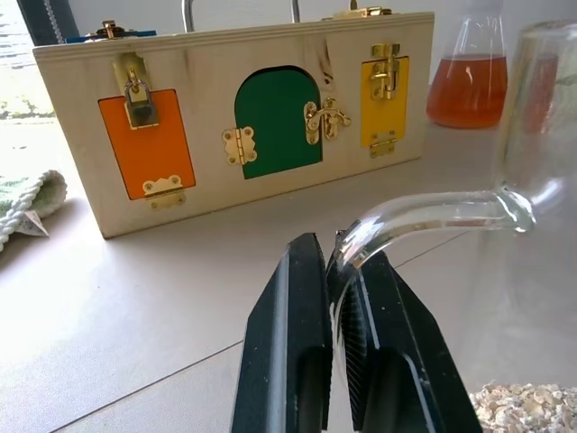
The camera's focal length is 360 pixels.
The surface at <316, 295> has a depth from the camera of 0.067 meters.
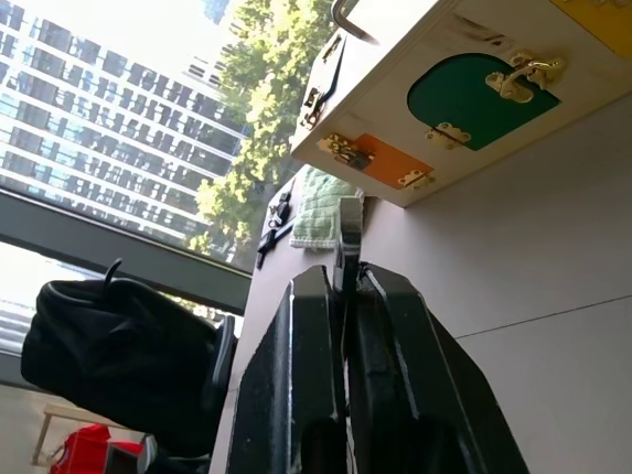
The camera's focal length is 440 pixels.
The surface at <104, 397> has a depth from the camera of 0.875 meters.
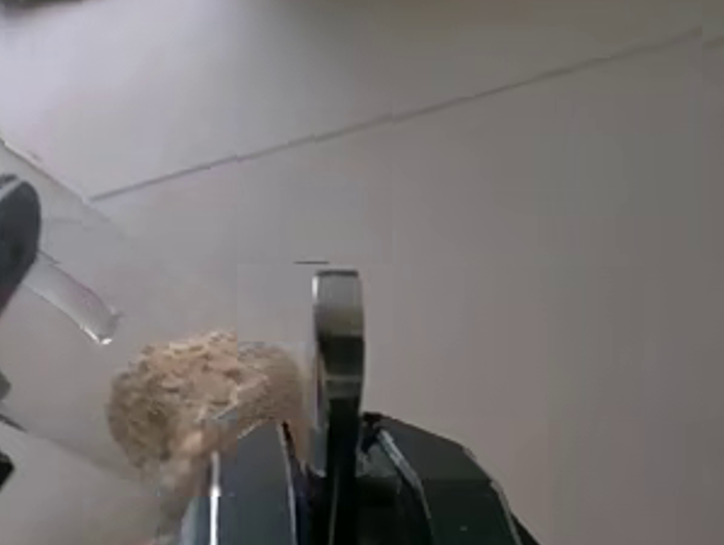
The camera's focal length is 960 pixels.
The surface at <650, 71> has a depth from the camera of 0.264 meters.
